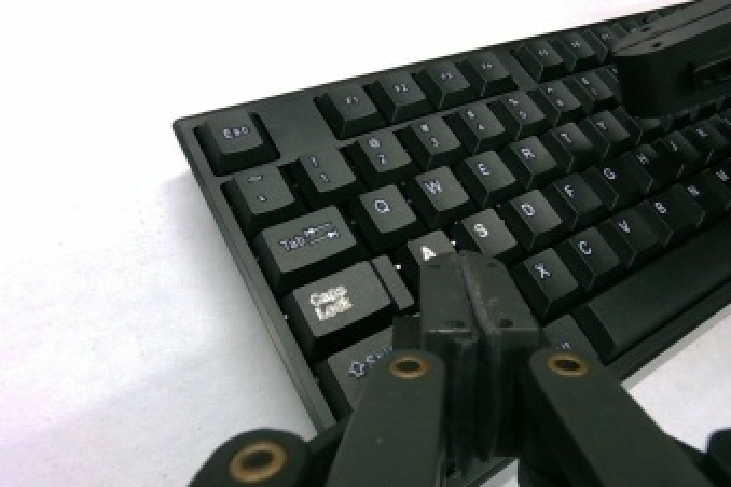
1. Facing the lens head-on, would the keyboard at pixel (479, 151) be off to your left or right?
Left
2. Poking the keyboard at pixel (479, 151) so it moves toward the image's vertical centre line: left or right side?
Right
